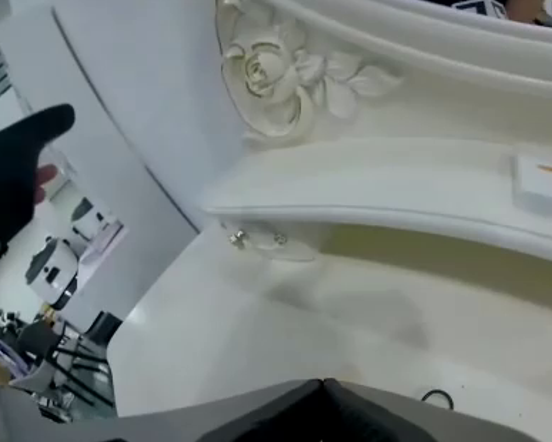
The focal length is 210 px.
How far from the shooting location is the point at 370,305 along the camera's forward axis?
16.8 centimetres

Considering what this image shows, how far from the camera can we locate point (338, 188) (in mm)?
159

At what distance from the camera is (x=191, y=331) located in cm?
24.9

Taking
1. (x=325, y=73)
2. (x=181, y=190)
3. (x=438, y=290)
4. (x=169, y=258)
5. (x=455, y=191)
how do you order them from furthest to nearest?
(x=169, y=258)
(x=181, y=190)
(x=325, y=73)
(x=438, y=290)
(x=455, y=191)

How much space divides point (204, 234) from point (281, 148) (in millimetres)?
232

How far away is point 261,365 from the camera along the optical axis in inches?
6.76

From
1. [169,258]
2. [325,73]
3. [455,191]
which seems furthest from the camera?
[169,258]

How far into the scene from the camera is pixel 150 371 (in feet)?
0.75

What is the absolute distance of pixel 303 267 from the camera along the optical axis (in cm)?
24.5

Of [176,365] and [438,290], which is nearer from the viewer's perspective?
[438,290]

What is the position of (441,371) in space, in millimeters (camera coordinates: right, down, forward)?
(114, 102, 98)

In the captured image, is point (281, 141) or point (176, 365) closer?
point (176, 365)

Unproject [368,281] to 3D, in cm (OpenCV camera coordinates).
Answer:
(8.8, 5.6, 18.8)

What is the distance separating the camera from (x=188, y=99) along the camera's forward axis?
43.3cm

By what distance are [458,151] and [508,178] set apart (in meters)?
0.05

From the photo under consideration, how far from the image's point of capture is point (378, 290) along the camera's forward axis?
17.6cm

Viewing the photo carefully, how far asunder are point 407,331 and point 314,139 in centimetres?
23.8

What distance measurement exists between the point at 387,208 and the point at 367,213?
0.01 meters

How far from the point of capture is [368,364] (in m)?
0.13

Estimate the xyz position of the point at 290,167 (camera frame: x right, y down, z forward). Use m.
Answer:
(0.014, -0.058, 0.239)

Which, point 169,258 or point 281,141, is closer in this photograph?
point 281,141

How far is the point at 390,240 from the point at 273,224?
12.7 centimetres

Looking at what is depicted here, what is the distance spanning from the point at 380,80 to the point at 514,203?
0.512 ft
